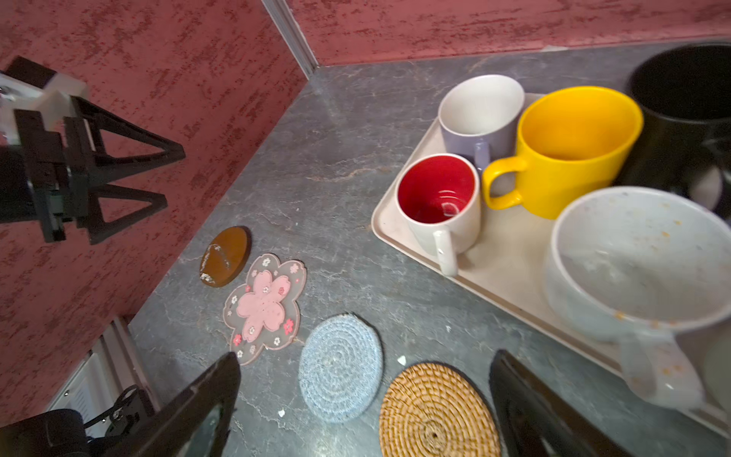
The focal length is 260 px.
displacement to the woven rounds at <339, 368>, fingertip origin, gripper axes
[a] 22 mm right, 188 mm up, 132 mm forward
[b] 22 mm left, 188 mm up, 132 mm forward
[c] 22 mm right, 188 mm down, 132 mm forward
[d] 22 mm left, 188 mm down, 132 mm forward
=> d
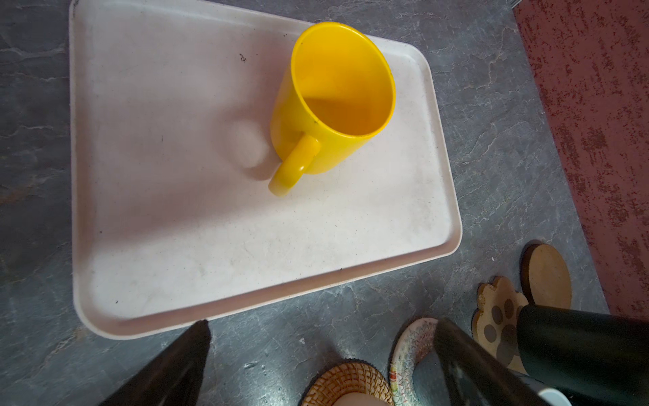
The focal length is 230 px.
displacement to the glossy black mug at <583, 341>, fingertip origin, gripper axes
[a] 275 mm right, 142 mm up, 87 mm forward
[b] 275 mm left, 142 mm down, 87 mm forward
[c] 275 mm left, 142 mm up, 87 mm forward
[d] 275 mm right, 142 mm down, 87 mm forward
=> d
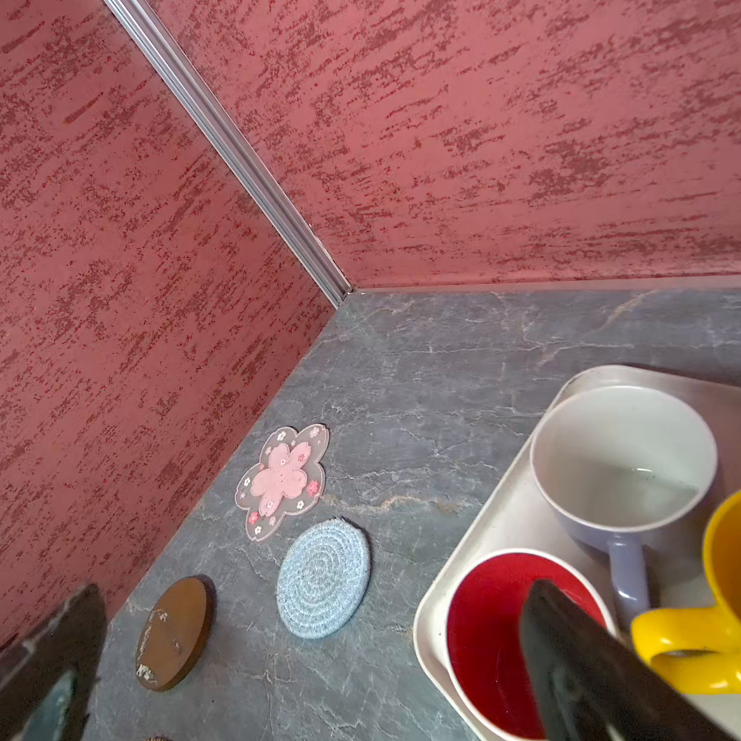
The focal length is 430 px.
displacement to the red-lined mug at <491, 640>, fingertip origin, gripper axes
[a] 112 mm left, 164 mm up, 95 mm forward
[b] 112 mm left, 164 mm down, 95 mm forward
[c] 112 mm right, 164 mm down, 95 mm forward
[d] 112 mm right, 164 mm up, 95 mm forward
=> c
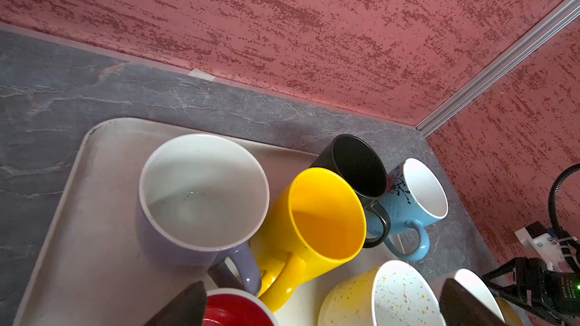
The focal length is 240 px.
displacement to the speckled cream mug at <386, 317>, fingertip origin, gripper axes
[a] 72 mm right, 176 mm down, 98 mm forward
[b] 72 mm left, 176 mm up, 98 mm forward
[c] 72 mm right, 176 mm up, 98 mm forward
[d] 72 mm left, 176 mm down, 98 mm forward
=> a
